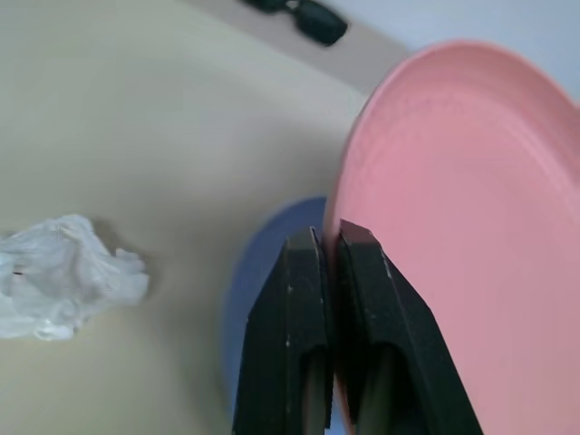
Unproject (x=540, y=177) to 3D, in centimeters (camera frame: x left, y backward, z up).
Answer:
(-13.4, -18.7, 2.1)

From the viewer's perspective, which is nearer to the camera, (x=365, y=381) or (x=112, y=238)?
(x=365, y=381)

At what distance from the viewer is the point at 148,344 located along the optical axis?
0.529ft

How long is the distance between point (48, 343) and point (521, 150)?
0.24m

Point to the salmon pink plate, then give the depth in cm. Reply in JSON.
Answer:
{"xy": [462, 227], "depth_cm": 14.5}

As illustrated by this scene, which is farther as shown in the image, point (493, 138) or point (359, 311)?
point (493, 138)

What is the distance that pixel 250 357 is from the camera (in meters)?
0.06

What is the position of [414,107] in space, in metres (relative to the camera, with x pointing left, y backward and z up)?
(-0.051, -0.141, 0.044)

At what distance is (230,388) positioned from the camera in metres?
0.16

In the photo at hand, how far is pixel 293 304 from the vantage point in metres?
0.06

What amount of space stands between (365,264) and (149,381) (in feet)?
0.42

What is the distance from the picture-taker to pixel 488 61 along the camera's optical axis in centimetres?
15.0

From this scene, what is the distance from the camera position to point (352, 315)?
0.215ft

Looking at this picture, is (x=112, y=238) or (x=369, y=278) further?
(x=112, y=238)

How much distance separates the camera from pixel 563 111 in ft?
0.58

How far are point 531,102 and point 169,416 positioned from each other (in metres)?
0.22

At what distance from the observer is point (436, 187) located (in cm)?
14.4

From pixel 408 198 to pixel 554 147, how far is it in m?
0.11
